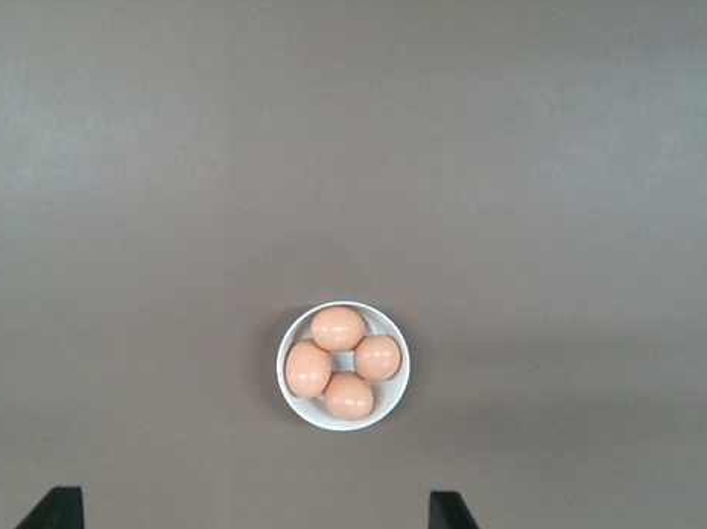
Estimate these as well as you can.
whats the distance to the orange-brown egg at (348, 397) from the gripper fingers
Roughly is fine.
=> 0.38 m
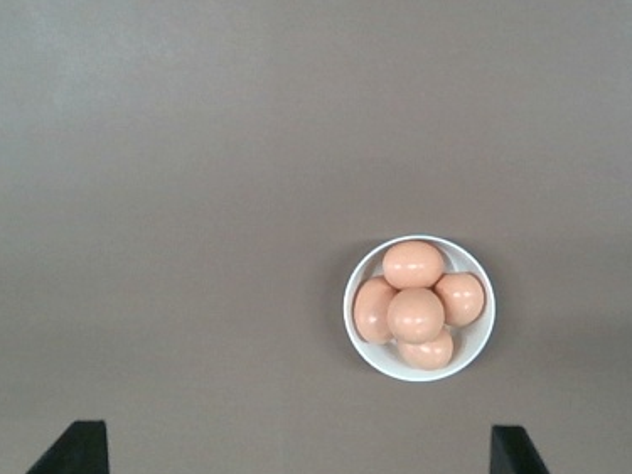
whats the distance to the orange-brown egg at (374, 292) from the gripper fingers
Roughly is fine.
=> 0.37 m
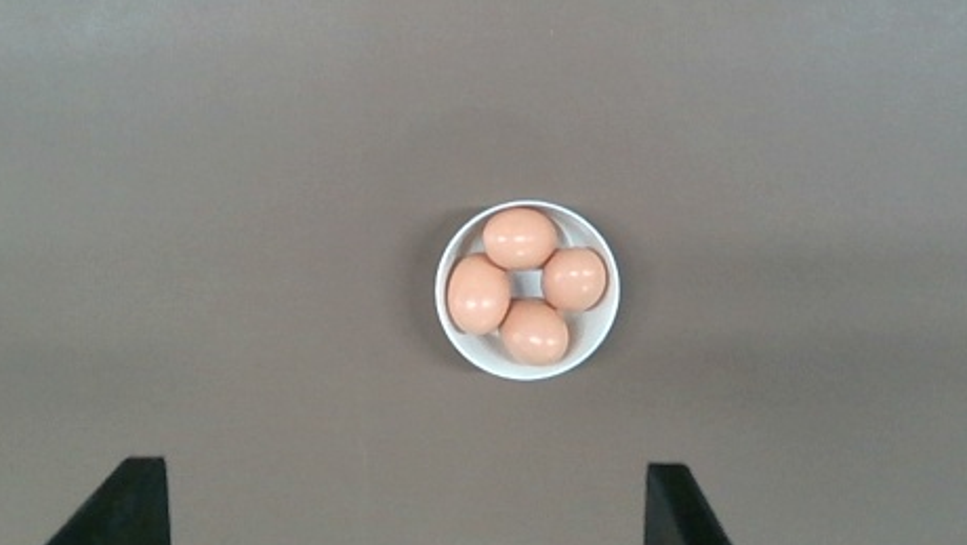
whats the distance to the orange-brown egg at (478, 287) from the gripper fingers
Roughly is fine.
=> 0.37 m
